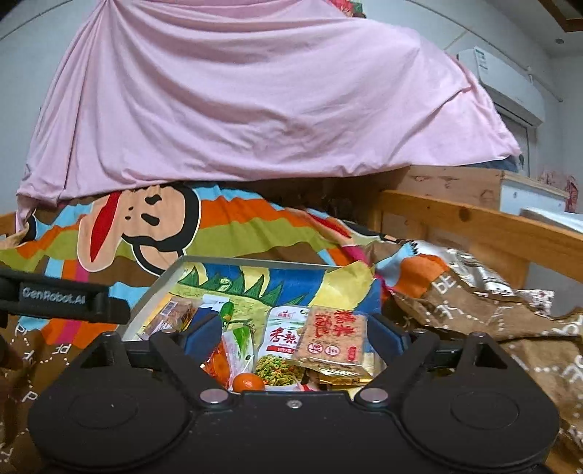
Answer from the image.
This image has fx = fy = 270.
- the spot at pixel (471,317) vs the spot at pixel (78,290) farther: spot at pixel (471,317)
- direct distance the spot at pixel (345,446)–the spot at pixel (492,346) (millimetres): 66
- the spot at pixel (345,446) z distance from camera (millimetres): 41
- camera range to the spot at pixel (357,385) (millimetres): 267
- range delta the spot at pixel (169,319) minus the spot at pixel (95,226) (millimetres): -144
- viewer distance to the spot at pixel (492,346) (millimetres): 72
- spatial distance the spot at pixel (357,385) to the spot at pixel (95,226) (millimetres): 591
